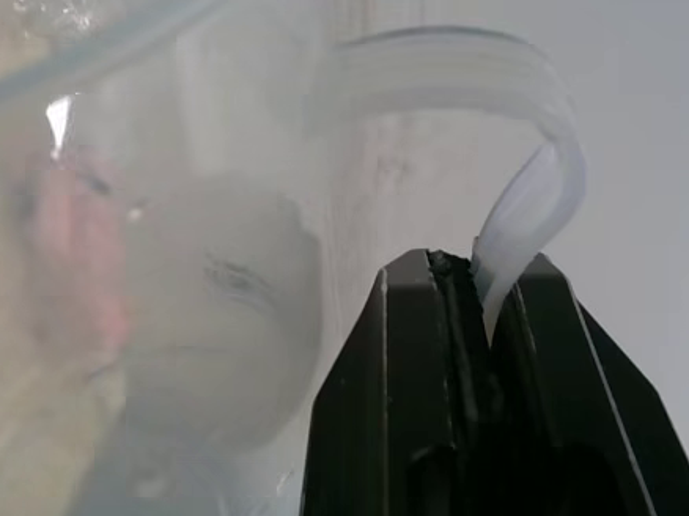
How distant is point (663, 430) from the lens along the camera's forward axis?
0.194 ft

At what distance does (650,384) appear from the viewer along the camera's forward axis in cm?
6.2

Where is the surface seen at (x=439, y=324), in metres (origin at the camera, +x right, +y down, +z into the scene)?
(0.010, 0.007, 0.067)

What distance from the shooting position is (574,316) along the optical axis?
6.6 centimetres

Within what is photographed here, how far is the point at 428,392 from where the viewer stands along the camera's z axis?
6.0cm

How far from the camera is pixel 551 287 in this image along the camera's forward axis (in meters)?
0.07

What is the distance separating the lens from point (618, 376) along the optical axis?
0.06 meters

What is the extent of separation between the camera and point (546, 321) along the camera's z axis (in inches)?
2.56

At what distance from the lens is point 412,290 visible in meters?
0.07

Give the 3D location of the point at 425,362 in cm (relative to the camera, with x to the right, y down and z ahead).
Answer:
(0.8, 1.1, 6.2)

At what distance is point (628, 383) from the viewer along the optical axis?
0.06 metres
